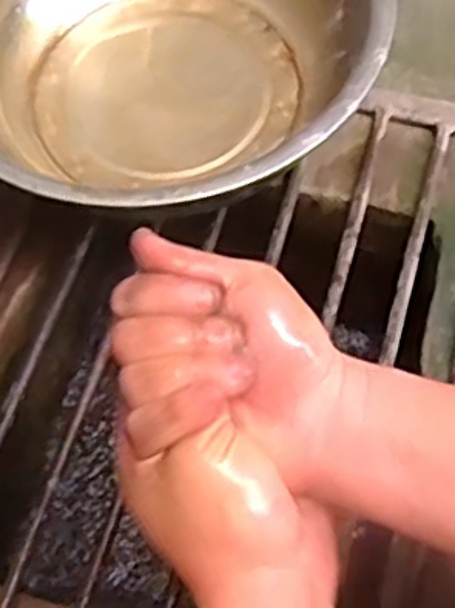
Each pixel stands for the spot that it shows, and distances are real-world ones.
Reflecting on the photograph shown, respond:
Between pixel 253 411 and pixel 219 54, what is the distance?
0.502 m

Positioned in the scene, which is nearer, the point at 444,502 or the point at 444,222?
the point at 444,502

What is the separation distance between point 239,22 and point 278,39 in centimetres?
4.3

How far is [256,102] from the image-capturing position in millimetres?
794

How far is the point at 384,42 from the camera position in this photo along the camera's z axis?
0.669 metres

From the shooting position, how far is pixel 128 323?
0.412m

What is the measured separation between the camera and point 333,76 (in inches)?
30.76

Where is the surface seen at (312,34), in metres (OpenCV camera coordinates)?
(0.078, -0.248, 0.805)

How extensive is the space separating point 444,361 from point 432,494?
31.6cm

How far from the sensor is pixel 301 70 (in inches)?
31.51

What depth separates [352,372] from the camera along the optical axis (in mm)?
406

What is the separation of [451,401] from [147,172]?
43.6 cm

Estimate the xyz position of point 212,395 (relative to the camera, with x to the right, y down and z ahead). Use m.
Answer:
(-0.007, 0.041, 0.389)

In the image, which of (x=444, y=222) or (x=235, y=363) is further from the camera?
(x=444, y=222)

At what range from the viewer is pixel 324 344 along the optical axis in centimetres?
41.3

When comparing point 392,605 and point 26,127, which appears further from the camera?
point 26,127

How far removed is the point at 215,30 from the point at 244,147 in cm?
14.3

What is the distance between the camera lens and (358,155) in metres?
0.785

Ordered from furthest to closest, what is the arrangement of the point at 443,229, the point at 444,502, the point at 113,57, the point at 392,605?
the point at 113,57, the point at 443,229, the point at 392,605, the point at 444,502

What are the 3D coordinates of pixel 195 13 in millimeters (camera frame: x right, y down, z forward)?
(-31, -279, 844)

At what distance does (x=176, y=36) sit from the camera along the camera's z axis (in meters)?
0.828

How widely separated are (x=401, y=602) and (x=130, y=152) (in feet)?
1.434

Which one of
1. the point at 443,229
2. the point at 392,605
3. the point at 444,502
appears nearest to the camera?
the point at 444,502
